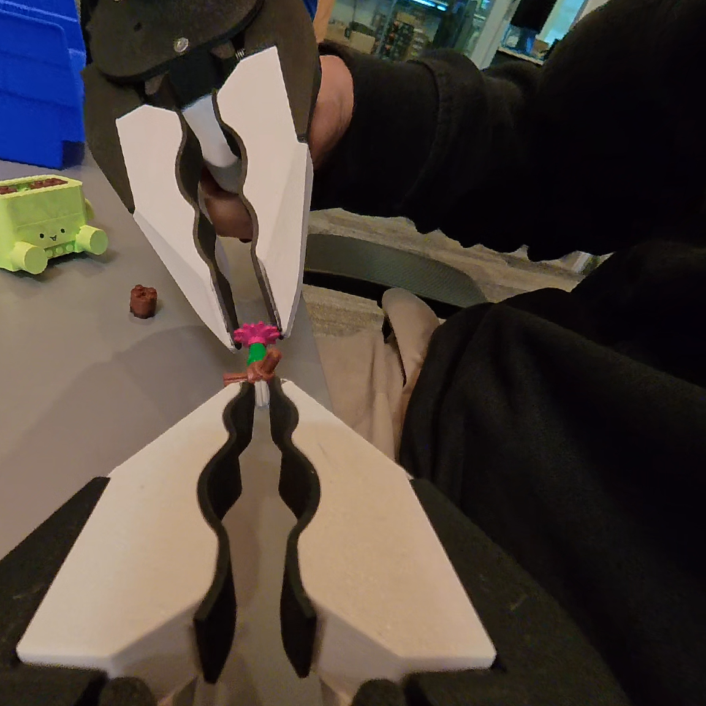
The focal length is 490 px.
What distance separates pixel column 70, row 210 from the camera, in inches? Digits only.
11.7
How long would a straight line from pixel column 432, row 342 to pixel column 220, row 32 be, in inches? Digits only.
9.4
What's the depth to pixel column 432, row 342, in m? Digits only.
0.378
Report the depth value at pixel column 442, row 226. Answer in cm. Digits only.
36.3
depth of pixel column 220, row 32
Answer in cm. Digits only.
19.2
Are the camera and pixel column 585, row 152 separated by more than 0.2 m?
Yes.
